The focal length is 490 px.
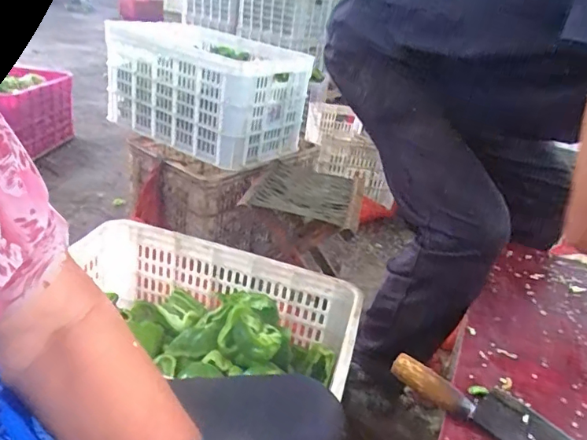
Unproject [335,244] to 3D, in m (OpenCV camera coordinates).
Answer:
(0.117, 0.069, 1.373)

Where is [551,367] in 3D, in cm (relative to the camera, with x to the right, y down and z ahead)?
(33.3, 19.0, 63.9)

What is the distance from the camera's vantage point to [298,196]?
3.500ft

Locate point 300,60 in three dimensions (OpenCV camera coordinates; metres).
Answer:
(0.015, -0.367, 1.136)

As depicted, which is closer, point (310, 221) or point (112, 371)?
point (112, 371)

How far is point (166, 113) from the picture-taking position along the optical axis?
117.3 centimetres

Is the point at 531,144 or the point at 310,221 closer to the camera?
the point at 531,144

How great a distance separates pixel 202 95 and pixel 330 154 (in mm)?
426

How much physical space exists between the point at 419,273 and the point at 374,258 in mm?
589

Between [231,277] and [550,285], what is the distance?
54.0cm

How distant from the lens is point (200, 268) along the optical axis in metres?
0.915

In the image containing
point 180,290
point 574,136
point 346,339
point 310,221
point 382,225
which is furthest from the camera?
point 382,225

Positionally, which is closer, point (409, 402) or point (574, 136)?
point (574, 136)

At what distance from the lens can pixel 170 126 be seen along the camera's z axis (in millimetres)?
1183

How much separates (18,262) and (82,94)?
1819mm

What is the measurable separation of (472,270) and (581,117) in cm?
23.6

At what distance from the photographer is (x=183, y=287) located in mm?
944

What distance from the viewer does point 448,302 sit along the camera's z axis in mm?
727

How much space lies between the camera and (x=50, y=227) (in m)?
0.292

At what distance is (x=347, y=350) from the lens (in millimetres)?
761

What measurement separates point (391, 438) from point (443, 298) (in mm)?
320

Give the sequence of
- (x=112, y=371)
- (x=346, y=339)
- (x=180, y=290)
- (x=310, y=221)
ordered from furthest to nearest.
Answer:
1. (x=310, y=221)
2. (x=180, y=290)
3. (x=346, y=339)
4. (x=112, y=371)

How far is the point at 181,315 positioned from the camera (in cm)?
91.7
